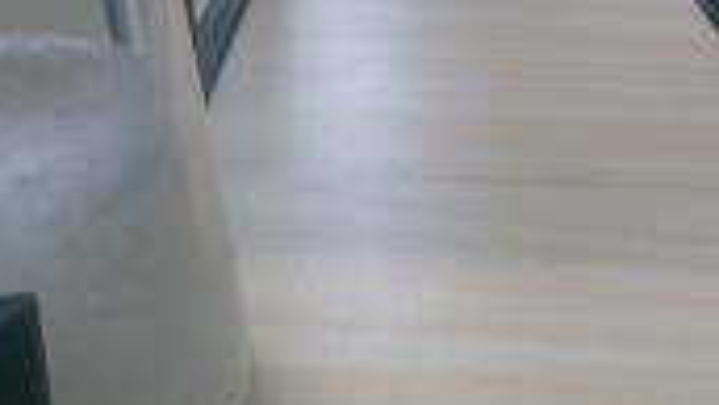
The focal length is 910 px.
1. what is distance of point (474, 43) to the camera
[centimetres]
about 27.1 cm
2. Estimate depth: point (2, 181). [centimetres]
about 9.1 cm
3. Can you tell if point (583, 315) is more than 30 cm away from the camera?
nope
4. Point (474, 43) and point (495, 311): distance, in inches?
about 5.0 in
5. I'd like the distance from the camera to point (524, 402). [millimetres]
about 144 mm
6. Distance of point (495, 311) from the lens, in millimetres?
about 164 mm
